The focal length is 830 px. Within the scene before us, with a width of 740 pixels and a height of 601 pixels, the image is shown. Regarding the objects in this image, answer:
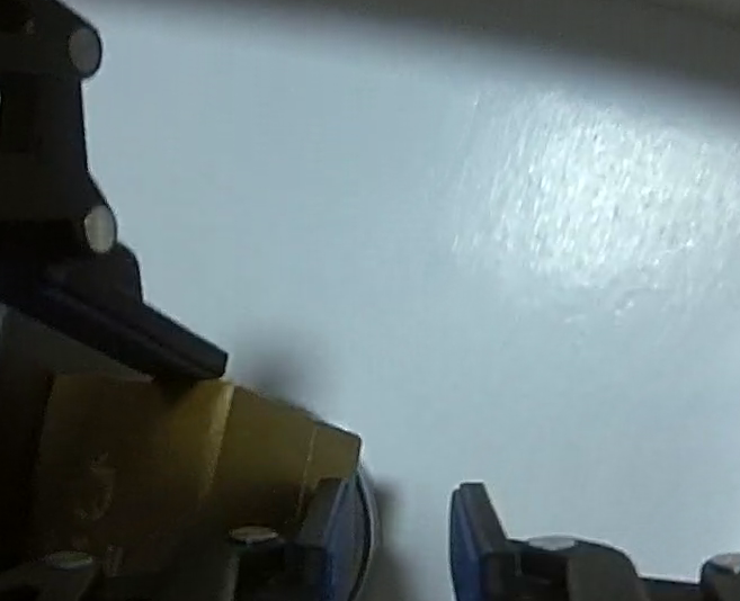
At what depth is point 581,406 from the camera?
0.202 m

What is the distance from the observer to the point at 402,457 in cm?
21.0

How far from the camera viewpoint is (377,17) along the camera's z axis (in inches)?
9.39

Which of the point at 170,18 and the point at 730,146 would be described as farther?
the point at 170,18

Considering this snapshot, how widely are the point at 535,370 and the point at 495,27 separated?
9.8 cm

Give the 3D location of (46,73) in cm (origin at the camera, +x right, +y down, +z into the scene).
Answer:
(-4.6, -3.2, 11.0)

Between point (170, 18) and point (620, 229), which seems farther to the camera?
point (170, 18)

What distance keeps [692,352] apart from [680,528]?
43 millimetres

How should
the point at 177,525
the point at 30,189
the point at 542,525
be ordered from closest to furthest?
the point at 30,189
the point at 177,525
the point at 542,525

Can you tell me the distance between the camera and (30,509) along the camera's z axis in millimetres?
168

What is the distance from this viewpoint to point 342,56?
23.9 cm

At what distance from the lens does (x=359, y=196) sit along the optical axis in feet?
0.749

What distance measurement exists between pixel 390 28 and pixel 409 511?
0.135m

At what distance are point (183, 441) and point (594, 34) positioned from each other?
15.6cm

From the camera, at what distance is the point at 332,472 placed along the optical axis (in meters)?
0.170

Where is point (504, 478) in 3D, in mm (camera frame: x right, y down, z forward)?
(33, 44, 203)

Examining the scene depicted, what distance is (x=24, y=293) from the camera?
4.49 inches

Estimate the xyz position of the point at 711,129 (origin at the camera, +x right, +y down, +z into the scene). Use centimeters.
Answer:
(9.0, -4.5, 20.7)

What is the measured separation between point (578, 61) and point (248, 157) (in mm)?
97

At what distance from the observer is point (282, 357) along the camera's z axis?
22.4cm

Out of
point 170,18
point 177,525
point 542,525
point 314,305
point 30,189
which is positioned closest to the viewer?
point 30,189

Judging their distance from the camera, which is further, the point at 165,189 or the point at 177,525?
the point at 165,189
